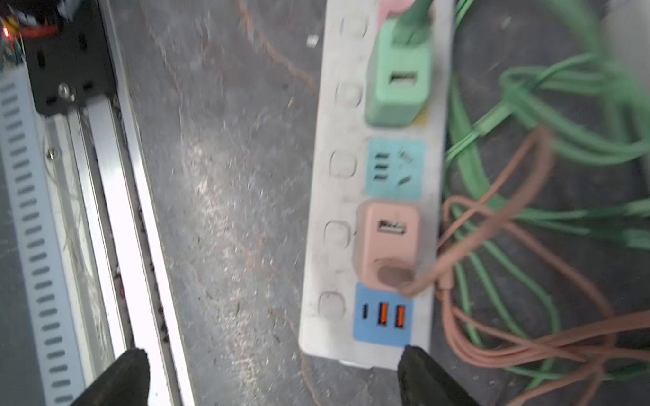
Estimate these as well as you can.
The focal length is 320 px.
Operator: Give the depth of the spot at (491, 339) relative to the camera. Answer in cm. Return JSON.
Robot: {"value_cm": 23.9}
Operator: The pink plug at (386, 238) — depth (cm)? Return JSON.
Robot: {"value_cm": 18.3}
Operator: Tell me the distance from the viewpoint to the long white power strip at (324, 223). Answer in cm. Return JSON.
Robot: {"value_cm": 20.8}
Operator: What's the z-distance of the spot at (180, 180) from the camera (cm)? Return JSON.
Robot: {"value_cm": 23.7}
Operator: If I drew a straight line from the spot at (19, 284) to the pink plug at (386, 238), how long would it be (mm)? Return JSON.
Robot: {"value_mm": 298}
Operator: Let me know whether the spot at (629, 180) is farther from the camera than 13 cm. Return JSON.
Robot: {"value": true}
